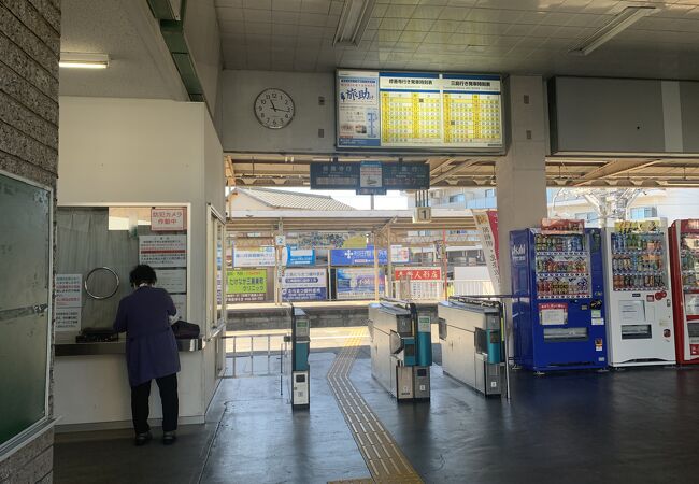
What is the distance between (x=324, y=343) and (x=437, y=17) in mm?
6617

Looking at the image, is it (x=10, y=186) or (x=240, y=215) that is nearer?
(x=10, y=186)

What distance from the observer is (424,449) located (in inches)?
157

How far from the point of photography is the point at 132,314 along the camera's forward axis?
422 centimetres

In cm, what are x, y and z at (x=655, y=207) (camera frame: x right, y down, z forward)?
(1731, -198, 2703)

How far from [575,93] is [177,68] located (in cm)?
592

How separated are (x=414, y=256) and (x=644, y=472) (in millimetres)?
15292

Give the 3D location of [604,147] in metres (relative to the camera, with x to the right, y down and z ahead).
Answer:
(3.92, -1.44, 7.33)

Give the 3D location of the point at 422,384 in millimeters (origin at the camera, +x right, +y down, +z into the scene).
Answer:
(835, 1639, 5496)

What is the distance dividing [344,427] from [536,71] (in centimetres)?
584

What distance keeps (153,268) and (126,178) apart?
962mm

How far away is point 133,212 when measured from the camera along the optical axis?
4.92 meters

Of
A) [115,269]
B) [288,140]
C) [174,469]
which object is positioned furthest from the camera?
[288,140]

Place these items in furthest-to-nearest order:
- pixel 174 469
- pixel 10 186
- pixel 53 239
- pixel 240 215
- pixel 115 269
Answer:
pixel 240 215
pixel 115 269
pixel 174 469
pixel 53 239
pixel 10 186

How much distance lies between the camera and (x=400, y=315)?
555 cm

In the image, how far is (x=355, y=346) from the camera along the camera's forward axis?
31.0ft

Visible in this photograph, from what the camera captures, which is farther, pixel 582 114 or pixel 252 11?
pixel 582 114

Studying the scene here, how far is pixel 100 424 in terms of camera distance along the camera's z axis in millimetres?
4707

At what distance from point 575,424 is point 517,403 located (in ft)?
2.54

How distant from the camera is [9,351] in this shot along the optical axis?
1.75m

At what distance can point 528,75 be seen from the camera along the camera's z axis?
7.33 m

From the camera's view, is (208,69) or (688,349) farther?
(688,349)

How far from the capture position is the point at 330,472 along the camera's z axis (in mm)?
3557
